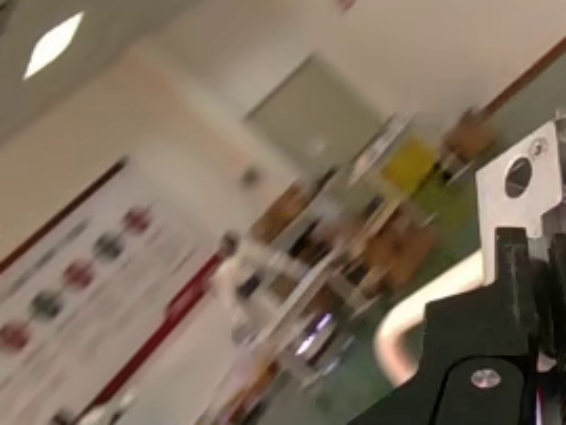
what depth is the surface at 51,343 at 6.96 m.
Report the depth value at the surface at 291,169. 8.32 m.
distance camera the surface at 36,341 6.94 m.
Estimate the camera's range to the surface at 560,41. 8.37 m.
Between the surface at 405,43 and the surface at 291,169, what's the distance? 1.71 m.
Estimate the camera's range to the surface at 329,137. 8.65 m.
